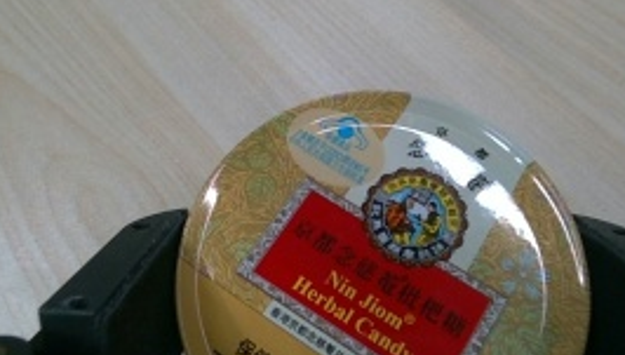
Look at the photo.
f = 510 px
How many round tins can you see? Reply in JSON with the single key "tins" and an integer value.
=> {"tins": 1}
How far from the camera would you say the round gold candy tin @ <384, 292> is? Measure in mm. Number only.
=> 77
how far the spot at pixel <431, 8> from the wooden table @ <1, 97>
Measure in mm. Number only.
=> 128
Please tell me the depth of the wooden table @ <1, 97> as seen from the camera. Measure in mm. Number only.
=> 148
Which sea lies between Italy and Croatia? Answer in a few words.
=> The Adriatic Sea
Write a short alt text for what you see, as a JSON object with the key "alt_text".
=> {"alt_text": "A round gold Nin Jiom Herbal Candy tin with a red label, between black gripper fingers above a pale wood-grain surface."}
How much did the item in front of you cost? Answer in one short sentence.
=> I can't tell what it cost from the photo.
